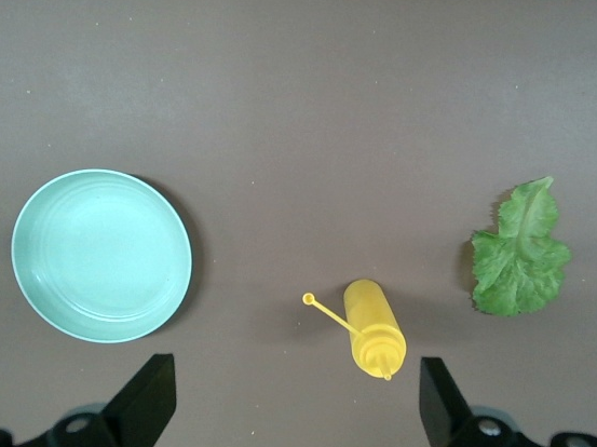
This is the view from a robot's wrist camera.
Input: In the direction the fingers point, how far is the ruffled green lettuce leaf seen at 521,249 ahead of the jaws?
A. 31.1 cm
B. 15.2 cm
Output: A.
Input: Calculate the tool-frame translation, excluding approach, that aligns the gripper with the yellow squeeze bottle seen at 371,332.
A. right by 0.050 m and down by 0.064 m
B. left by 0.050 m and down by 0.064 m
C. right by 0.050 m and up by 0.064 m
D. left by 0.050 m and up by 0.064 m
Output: A.
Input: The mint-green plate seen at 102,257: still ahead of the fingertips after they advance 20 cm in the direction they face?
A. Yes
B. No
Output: A.
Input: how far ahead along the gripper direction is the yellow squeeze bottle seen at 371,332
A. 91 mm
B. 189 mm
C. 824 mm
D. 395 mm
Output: B.
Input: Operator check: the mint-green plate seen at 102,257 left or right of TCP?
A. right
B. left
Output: B.
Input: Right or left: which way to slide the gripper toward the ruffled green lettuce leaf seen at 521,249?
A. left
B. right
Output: B.
